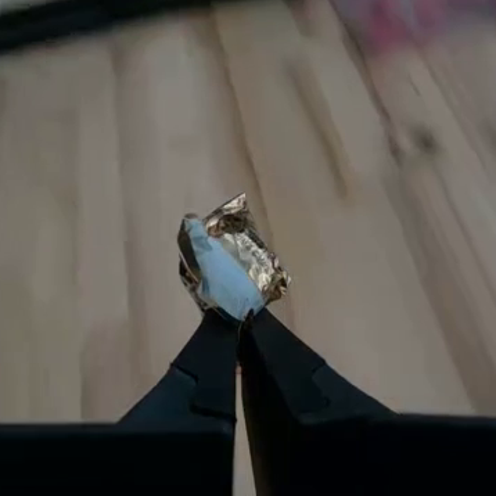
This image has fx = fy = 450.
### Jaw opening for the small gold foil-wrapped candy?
around 0.021 metres

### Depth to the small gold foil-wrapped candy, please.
around 0.101 metres

